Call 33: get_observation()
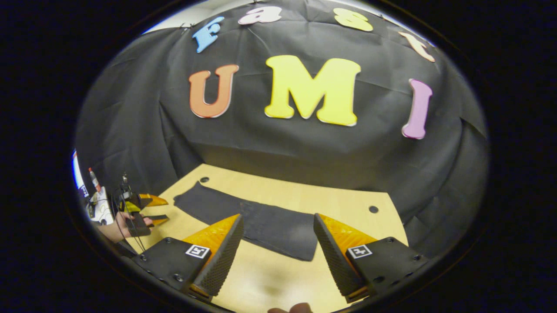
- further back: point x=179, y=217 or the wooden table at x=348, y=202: the wooden table at x=348, y=202
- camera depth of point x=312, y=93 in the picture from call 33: 47.7 centimetres
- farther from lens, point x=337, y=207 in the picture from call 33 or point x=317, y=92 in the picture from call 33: point x=337, y=207 in the picture from call 33
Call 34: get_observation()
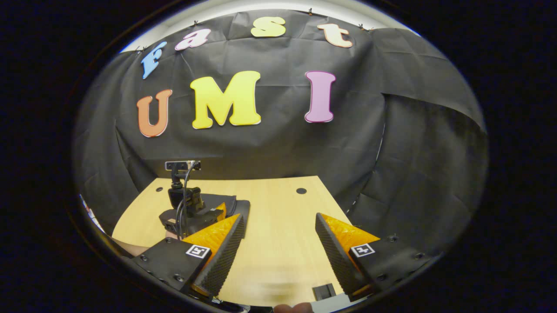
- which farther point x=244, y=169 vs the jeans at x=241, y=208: point x=244, y=169
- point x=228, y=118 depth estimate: 59.2 centimetres
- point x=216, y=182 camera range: 76.2 centimetres
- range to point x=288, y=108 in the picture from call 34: 61.9 centimetres
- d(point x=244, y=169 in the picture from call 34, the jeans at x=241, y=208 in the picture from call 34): 24.8 centimetres
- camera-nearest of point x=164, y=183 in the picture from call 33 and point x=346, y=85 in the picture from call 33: point x=346, y=85 in the picture from call 33
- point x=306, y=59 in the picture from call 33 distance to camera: 41.8 centimetres
